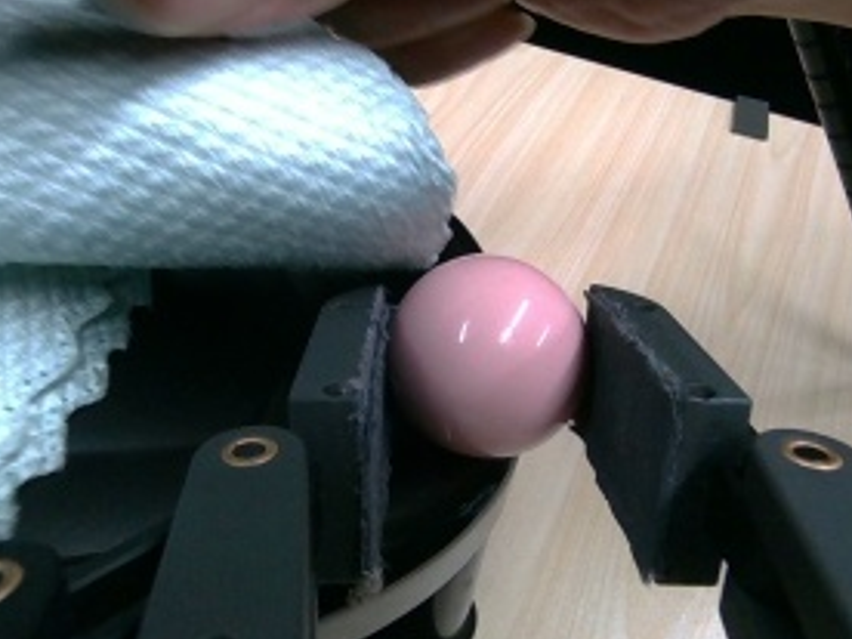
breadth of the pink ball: 0.032 m
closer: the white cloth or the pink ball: the white cloth
